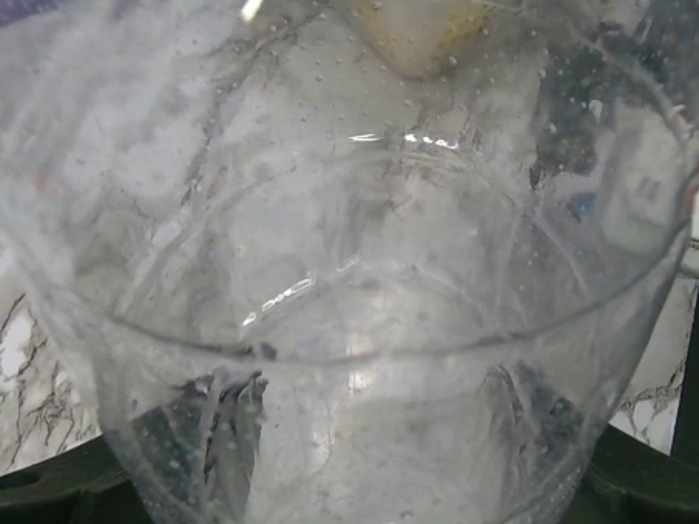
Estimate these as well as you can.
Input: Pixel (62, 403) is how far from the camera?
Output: Somewhere near 307 mm.
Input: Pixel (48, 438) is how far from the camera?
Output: Somewhere near 297 mm.
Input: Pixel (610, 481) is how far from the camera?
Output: Somewhere near 70 mm.
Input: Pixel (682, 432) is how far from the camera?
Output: Somewhere near 294 mm.
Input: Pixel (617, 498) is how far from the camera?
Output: Somewhere near 63 mm.
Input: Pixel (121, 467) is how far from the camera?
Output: Somewhere near 83 mm.
